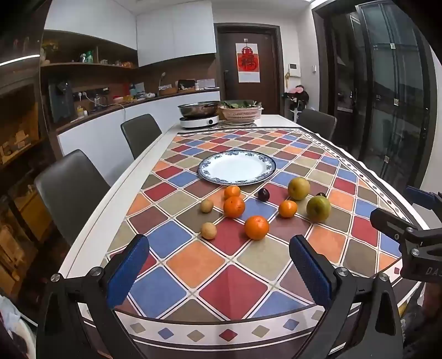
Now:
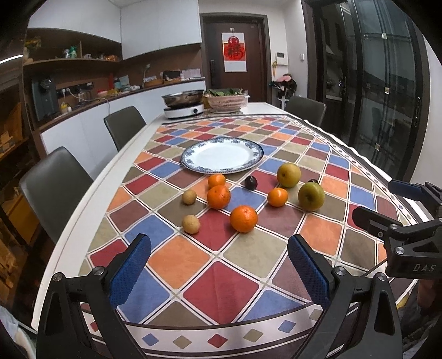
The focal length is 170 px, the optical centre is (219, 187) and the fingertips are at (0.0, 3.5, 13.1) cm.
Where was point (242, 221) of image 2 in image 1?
[255, 229]
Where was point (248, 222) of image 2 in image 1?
[260, 230]
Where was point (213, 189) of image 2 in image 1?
[229, 199]
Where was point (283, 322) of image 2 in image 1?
[288, 321]
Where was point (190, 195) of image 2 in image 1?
[208, 204]
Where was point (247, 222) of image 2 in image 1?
[259, 230]
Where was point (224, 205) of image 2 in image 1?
[238, 214]
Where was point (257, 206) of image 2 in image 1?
[269, 216]
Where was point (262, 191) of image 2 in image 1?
[273, 203]
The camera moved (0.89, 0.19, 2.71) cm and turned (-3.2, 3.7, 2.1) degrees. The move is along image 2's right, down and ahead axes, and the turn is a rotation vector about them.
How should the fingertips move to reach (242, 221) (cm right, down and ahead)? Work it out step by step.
Match in image 1: (255, 229)
Lens distortion: small
Corrected for the turn = (255, 229) rotated by (3.2, -3.7, -2.1) degrees = (245, 218)
Disparity in x = 245 - 242 = 3 px, too small to triangulate
Depth by eye ≈ 23.0 cm
Right of the camera ≈ 3.3 cm
Down from the camera ≈ 4.6 cm
Offset = (right, down, depth) - fingertips = (3.3, 4.6, 23.0) - (0.0, 3.5, 13.1) = (3.3, 1.1, 9.9) cm
Between the fingers? no
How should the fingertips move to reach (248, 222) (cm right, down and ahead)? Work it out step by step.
Match in image 1: (260, 230)
Lens distortion: small
Corrected for the turn = (260, 230) rotated by (3.2, -3.7, -2.1) degrees = (249, 218)
Disparity in y = 218 - 222 = -4 px, too small to triangulate
Depth by eye ≈ 23.0 cm
Right of the camera ≈ 4.1 cm
Down from the camera ≈ 4.8 cm
Offset = (right, down, depth) - fingertips = (4.1, 4.8, 23.0) - (0.0, 3.5, 13.1) = (4.1, 1.3, 9.9) cm
Between the fingers? no
